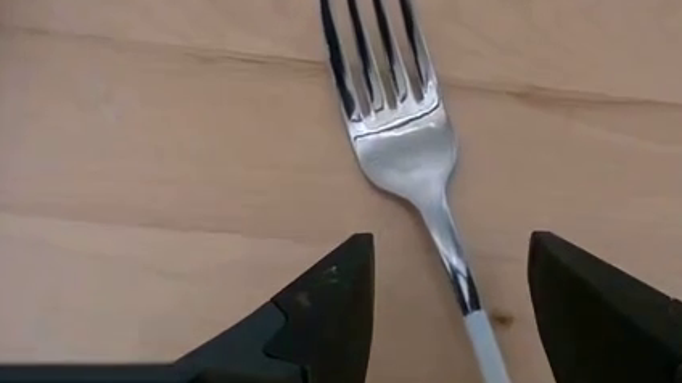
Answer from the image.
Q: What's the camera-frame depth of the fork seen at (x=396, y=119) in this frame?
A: around 13.6 cm
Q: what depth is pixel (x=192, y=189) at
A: around 13.4 cm
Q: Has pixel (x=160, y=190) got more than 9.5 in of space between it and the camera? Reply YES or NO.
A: NO
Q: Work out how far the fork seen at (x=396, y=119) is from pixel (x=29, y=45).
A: around 9.7 cm
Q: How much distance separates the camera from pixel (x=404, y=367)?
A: around 12.4 cm
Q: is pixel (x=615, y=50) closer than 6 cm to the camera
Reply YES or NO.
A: NO
